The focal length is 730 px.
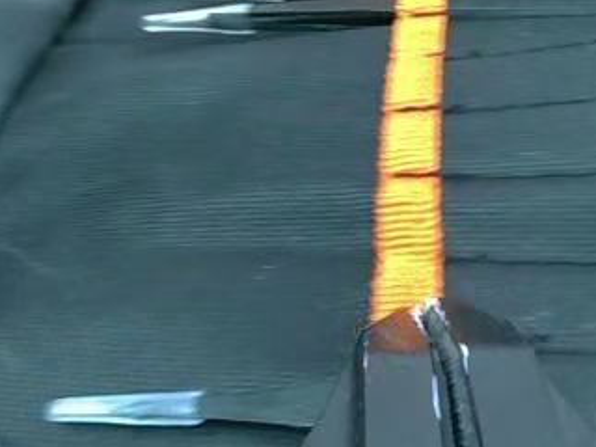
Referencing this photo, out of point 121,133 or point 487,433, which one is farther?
point 121,133

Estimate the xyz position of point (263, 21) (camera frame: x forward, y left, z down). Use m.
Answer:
(0.168, 0.007, -0.045)

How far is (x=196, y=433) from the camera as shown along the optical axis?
0.10 metres

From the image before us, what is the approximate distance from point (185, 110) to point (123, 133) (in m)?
0.01

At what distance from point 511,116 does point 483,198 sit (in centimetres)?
2.1

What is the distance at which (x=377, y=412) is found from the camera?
67 millimetres

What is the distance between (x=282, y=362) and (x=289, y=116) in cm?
5.4

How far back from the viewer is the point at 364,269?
11.9 centimetres

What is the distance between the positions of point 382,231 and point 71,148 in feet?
0.22

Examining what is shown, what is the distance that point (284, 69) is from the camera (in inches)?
6.11

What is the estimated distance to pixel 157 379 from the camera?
10.9cm

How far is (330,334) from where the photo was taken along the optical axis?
111 millimetres

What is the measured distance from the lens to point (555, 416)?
0.215 feet

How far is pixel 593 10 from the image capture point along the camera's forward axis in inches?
5.99

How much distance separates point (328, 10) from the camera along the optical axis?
165 mm

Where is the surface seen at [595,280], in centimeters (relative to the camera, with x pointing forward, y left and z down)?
(10.8, -4.5, 0.9)

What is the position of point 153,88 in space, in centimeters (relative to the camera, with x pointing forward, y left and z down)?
(15.9, 3.0, -2.8)

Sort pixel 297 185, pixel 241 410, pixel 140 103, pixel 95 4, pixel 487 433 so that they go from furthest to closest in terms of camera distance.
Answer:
1. pixel 95 4
2. pixel 140 103
3. pixel 297 185
4. pixel 241 410
5. pixel 487 433

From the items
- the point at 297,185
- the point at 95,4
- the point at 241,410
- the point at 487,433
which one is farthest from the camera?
the point at 95,4

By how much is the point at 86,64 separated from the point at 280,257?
76mm

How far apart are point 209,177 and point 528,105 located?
6.0 cm

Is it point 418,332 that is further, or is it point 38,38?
point 38,38

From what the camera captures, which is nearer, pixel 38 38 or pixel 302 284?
pixel 302 284
